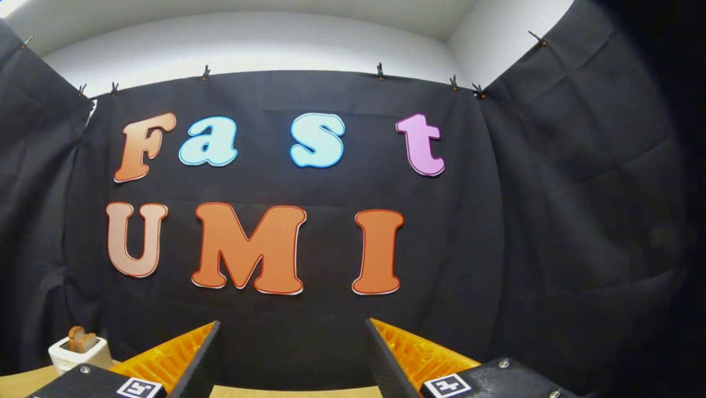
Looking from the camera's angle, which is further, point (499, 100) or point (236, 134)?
point (499, 100)

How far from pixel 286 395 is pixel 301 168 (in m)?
0.804

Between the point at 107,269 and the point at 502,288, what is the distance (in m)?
1.480

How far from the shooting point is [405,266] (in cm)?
80.6

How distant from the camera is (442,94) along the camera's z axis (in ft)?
3.333

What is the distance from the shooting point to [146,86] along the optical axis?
0.869m

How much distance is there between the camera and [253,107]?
883mm

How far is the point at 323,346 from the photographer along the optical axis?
706 mm

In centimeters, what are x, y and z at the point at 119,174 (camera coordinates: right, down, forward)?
(-86.8, -12.4, 73.3)

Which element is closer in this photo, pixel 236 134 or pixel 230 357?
pixel 230 357

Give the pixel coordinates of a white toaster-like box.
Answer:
(80, 352)

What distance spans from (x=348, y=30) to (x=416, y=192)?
4.865 ft

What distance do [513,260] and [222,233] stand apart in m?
1.000

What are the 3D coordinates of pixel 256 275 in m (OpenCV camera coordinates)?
(-0.278, 0.262, 0.728)

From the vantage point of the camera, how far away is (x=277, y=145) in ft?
2.770

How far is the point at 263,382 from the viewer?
2.088 ft

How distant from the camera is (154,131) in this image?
2.636 feet

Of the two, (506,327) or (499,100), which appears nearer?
(506,327)
